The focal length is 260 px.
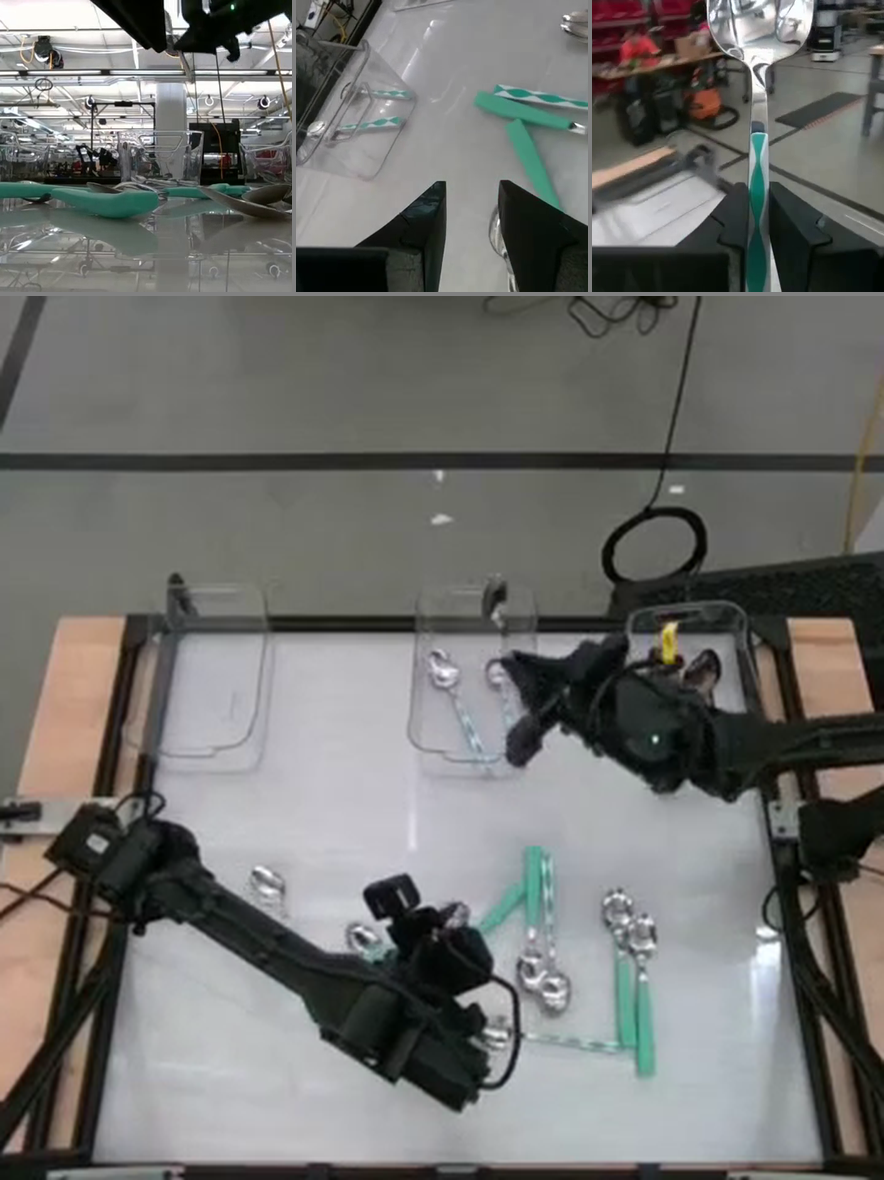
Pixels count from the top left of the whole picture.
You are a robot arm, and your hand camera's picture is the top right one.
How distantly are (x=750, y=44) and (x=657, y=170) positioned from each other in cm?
57.4

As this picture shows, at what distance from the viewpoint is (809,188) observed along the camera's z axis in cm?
200.2

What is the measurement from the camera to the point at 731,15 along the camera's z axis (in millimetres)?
124

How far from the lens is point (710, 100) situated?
3176mm

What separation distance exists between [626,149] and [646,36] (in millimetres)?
2046

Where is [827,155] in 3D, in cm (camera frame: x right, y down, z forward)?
(81.2, 9.3, 240.3)

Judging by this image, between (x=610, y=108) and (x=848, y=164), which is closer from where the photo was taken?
(x=848, y=164)

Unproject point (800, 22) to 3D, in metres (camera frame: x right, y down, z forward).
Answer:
(0.030, -0.059, 0.126)

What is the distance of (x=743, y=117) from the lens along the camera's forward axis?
3237 mm

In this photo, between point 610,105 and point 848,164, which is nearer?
point 848,164

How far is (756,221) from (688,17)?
16.031 feet

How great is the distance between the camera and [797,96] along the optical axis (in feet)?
12.698

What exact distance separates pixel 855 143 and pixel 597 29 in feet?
12.154

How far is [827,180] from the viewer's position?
6.825ft

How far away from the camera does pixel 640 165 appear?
0.668 meters

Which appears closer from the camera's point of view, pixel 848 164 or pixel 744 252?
pixel 744 252

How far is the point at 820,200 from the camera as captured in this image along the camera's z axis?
1.877 meters
